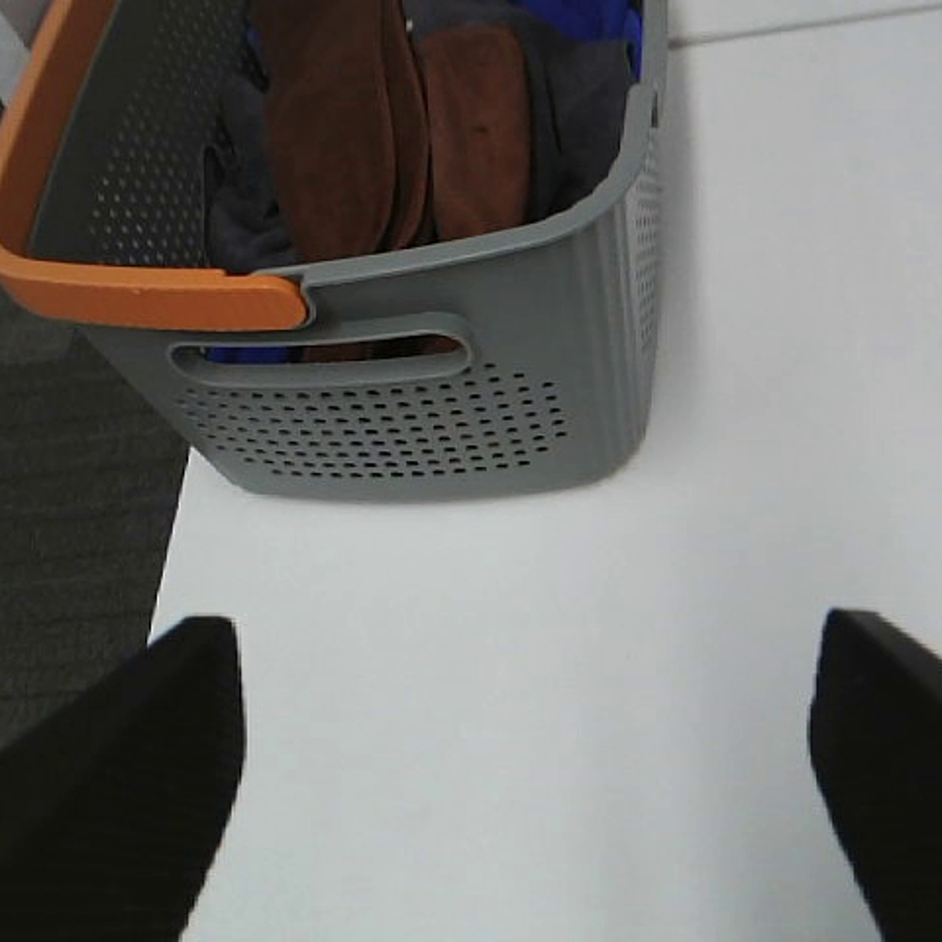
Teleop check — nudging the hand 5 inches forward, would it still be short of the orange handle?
Yes
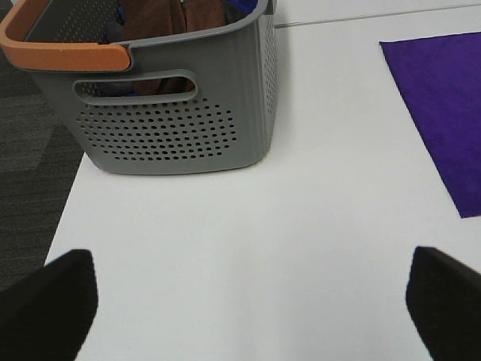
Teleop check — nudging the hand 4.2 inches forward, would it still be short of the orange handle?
Yes
